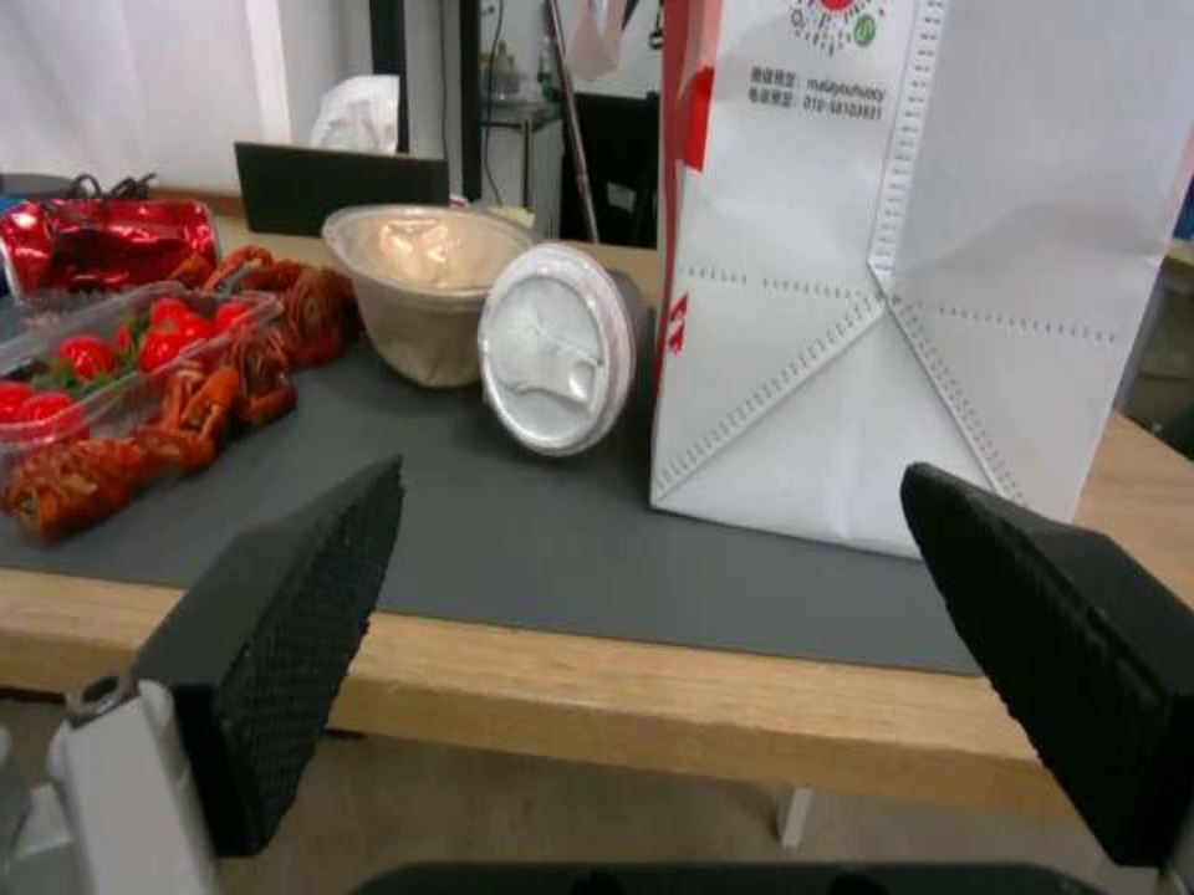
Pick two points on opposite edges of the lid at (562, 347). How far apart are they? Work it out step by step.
True span ~ 8.4 cm
Endpoints: (481, 357), (634, 340)
Span in the image = sqrt((634 - 481)**2 + (357 - 340)**2) = 154 px
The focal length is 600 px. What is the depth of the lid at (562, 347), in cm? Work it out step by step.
Depth = focal length * true span / span in the image = 600 * 8.4 / 154 = 32.7 cm
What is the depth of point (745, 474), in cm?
30.9
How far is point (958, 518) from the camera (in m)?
0.102
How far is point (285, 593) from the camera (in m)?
0.078
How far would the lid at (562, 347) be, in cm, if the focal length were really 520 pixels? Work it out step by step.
Depth = focal length * true span / span in the image = 520 * 8.4 / 154 = 28.4 cm
